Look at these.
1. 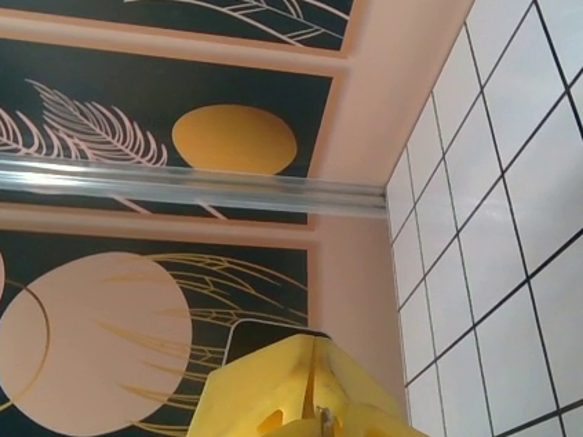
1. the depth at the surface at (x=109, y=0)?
60.3 centimetres.
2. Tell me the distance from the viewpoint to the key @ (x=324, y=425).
8.3 centimetres.
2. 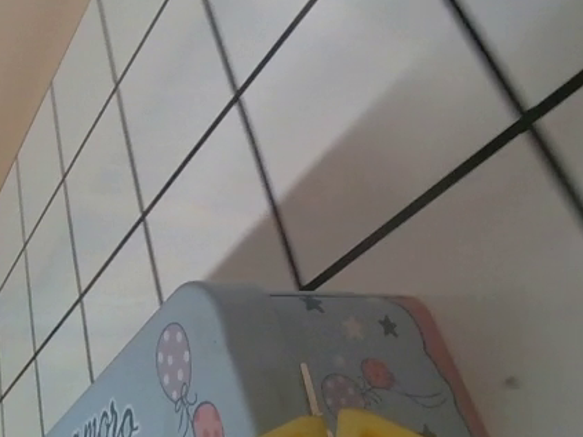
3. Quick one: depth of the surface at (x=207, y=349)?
11.1 centimetres.
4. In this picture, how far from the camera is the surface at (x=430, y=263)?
16.1 centimetres.
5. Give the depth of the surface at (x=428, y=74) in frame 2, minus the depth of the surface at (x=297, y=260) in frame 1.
-66.0 centimetres.
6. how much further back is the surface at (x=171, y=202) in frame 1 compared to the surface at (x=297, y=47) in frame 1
19.9 centimetres.
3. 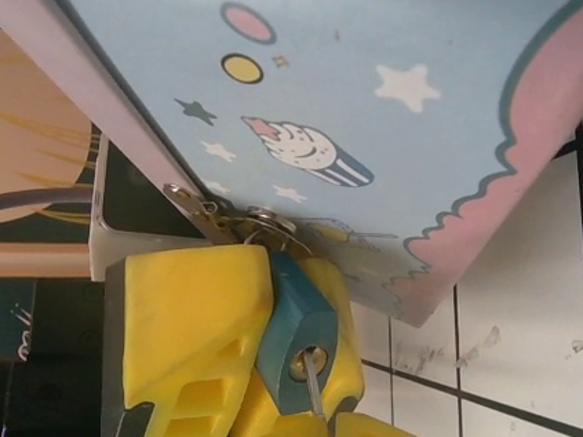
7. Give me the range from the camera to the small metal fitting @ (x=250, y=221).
11.8 centimetres.
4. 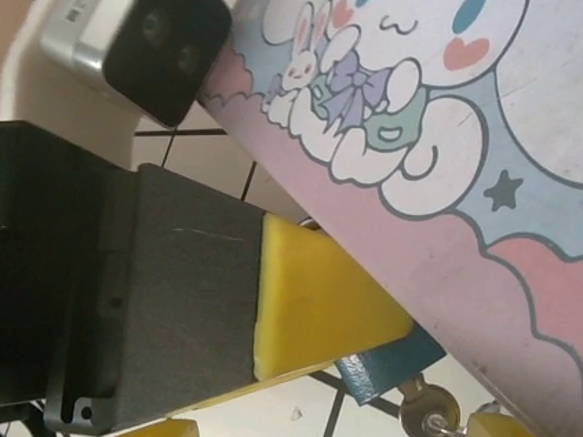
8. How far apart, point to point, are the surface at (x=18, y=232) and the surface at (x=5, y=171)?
1.3 centimetres.
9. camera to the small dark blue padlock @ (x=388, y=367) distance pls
12.4 centimetres.
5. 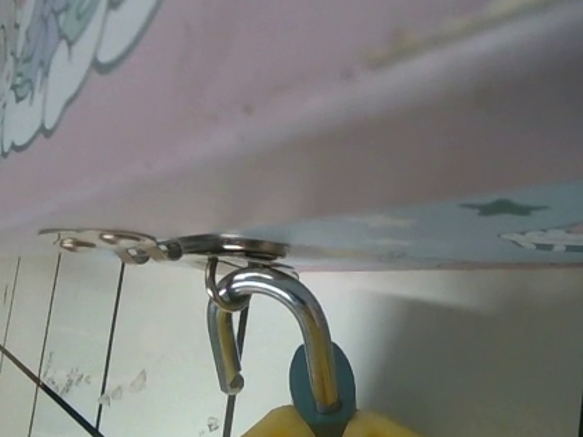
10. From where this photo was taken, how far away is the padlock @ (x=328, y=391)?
9.0 centimetres.
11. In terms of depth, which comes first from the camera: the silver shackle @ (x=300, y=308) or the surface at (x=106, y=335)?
The silver shackle @ (x=300, y=308).
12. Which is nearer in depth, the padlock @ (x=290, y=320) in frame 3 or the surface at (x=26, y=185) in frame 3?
The padlock @ (x=290, y=320) in frame 3.
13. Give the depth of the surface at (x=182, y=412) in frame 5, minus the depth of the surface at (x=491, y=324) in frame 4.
10.2 centimetres.
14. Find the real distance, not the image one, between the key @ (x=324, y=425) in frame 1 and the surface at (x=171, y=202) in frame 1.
79.4 centimetres.
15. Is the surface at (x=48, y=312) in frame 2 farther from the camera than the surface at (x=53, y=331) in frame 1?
No.
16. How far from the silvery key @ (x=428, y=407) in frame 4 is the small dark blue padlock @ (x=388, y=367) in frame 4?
1.4 centimetres.
